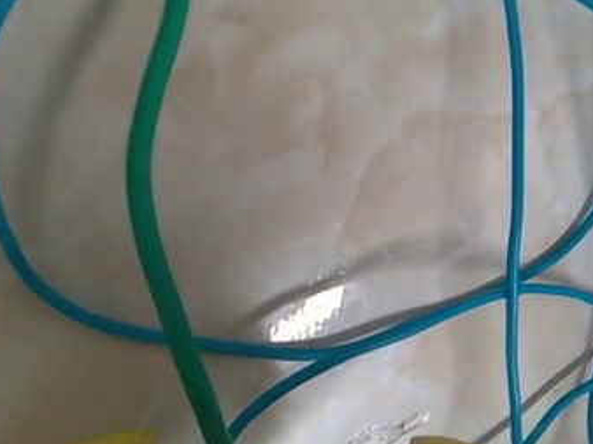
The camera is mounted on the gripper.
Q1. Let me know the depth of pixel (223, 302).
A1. Approximately 10.1 cm.

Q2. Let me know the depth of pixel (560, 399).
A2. Approximately 13.4 cm.

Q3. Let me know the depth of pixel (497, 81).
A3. Approximately 11.9 cm.

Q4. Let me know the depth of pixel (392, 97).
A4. Approximately 10.9 cm.

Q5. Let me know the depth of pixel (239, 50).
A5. Approximately 9.6 cm.

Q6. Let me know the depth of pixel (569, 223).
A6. Approximately 13.2 cm.

